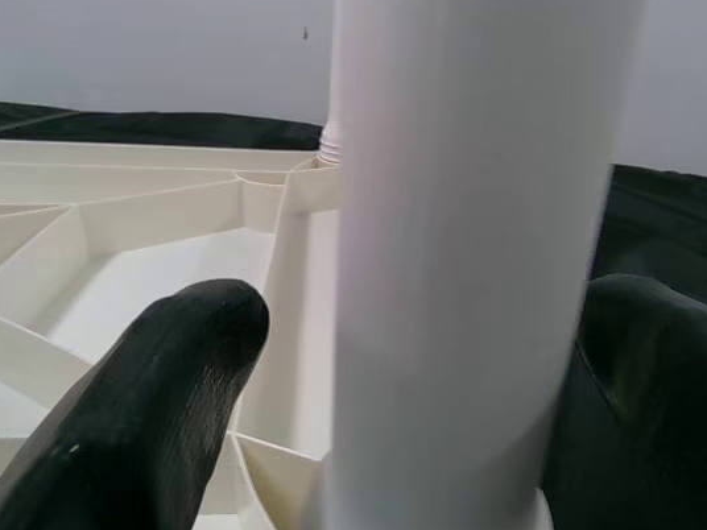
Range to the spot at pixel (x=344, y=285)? 76 mm
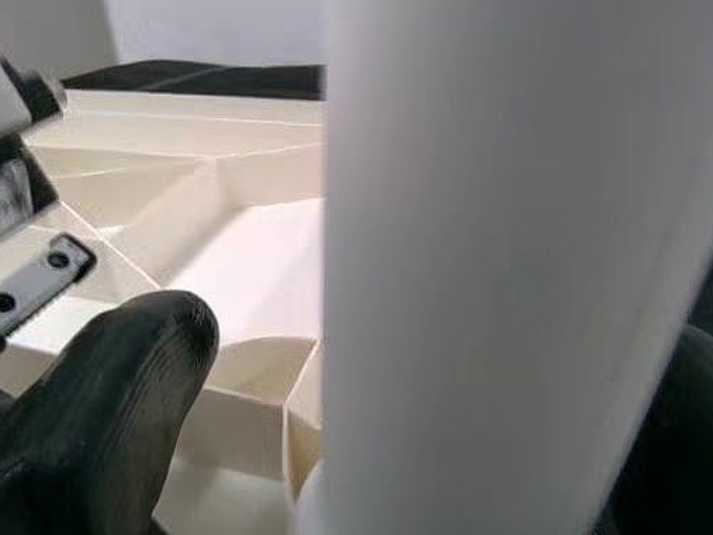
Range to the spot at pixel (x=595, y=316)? 53 mm
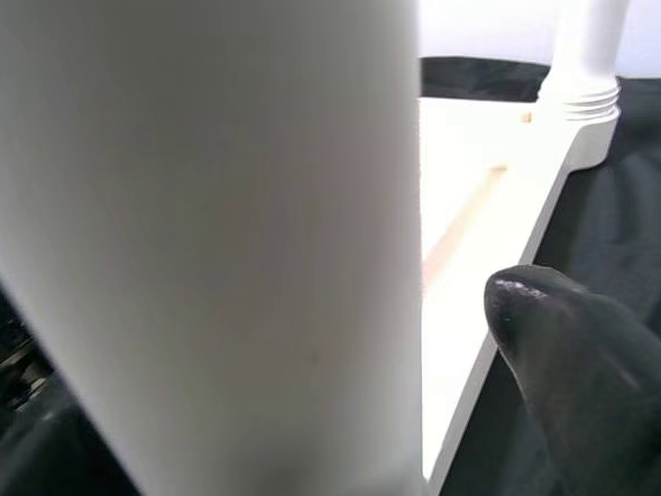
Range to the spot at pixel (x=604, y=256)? 268 mm
